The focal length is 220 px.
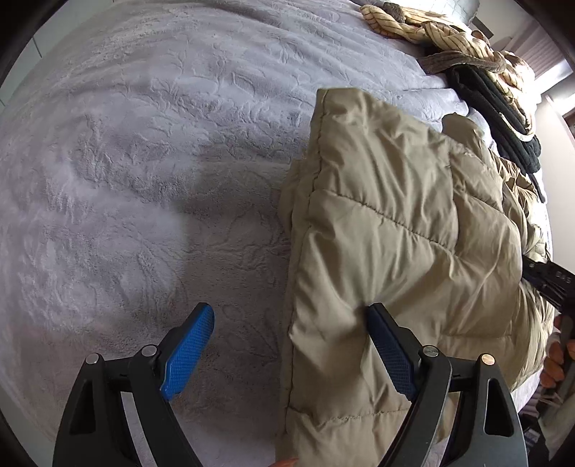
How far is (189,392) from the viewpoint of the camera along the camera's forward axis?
12.5cm

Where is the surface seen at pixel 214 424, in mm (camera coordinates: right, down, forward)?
(-58, 143, 121)

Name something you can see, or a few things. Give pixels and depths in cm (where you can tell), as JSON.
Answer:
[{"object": "lavender-grey textured bed cover", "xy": [143, 143], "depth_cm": 15.5}, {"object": "striped beige garment", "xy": [413, 25]}, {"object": "beige quilted puffer jacket", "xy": [395, 215], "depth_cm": 11.4}]

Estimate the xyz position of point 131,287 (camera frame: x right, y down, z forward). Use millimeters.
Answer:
(-119, 33, 133)

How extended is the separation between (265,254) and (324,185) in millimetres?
73

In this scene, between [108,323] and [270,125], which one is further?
[270,125]

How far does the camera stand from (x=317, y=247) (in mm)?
102

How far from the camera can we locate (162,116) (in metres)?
0.163

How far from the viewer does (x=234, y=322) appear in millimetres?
144

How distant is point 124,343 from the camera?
0.400 ft

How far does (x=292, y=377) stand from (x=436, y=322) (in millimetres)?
105

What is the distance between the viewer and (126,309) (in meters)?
0.129

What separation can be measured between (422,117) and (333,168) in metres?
0.258

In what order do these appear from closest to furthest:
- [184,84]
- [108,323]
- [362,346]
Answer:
1. [362,346]
2. [108,323]
3. [184,84]

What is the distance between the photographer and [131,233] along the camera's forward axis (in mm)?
140

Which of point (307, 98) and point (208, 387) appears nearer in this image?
point (208, 387)

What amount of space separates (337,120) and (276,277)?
0.366 ft

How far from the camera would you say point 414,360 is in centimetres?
6.3
